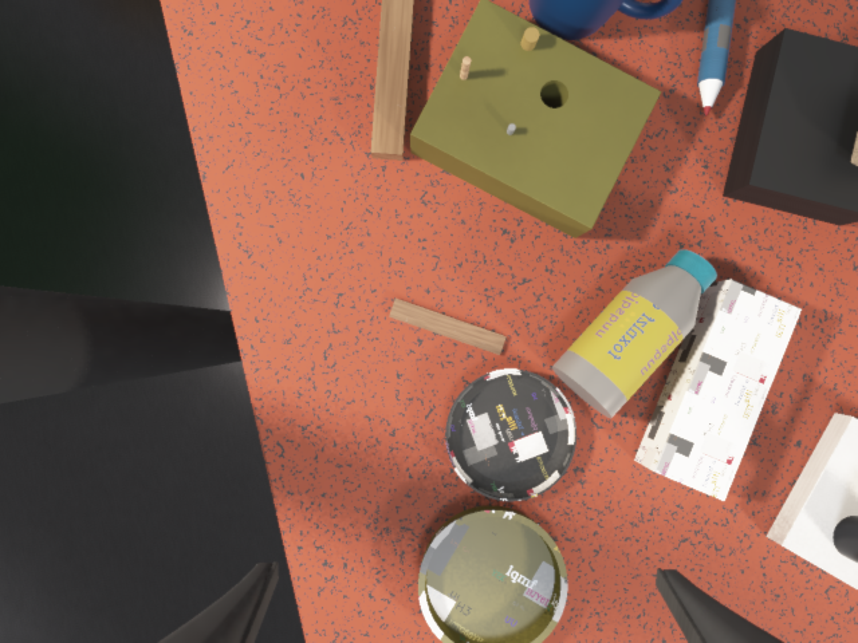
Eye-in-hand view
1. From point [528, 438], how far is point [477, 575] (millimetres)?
101 mm.
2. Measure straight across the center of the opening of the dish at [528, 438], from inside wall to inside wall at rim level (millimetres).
87 mm.
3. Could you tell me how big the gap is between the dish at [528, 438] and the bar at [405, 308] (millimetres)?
12 mm.
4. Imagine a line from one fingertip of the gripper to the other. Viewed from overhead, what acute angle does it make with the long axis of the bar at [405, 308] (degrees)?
18 degrees.
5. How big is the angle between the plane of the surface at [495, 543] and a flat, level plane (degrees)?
0 degrees.
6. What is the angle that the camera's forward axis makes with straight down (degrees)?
2 degrees.
